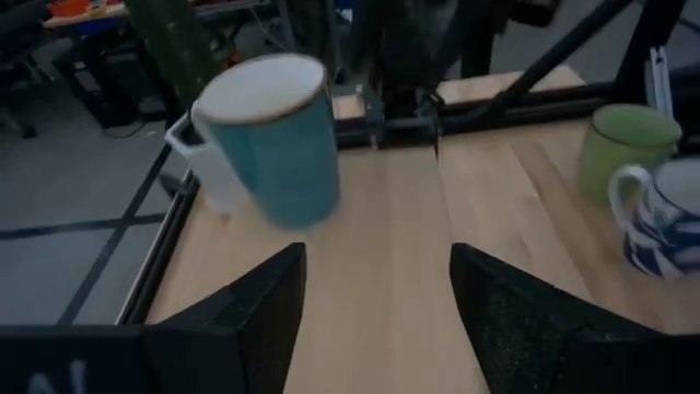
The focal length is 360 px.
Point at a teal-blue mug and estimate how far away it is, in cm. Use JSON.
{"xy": [264, 107], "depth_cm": 22.9}
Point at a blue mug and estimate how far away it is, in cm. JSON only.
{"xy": [662, 229], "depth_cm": 33.4}
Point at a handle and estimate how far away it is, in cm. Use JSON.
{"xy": [636, 171], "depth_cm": 36.1}
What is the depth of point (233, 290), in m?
0.073
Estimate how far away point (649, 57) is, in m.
0.514
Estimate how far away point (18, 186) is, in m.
2.196
